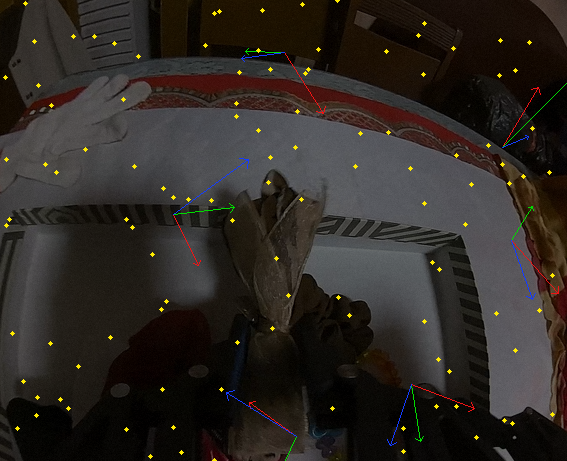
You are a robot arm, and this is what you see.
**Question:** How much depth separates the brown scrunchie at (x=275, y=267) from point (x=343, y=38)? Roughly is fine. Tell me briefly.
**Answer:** Something like 402 millimetres.

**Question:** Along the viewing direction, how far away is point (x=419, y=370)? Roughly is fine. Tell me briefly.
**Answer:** Estimated at 149 millimetres.

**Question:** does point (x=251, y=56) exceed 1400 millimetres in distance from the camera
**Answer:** no

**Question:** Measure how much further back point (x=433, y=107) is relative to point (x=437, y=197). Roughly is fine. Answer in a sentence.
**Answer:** That's about 418 millimetres.

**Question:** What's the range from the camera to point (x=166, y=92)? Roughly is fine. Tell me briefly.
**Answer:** 230 millimetres.

